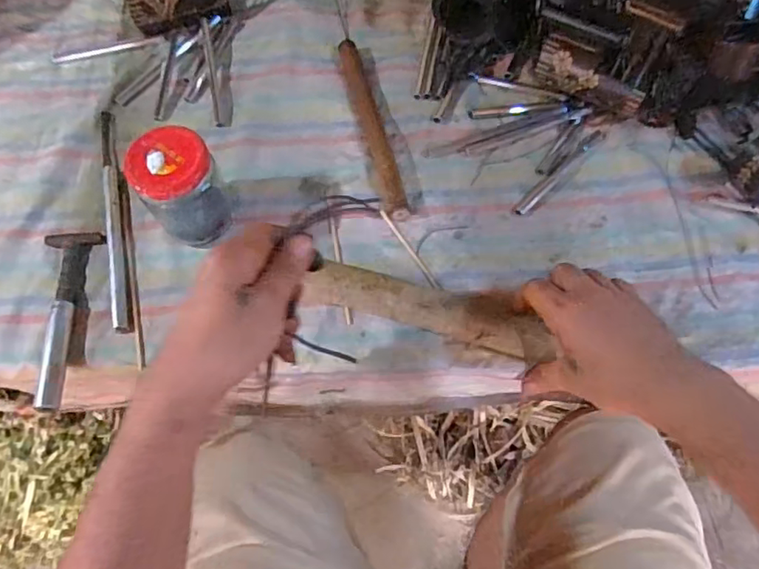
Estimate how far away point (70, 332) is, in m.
0.477
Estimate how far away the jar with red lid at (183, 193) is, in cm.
49.3
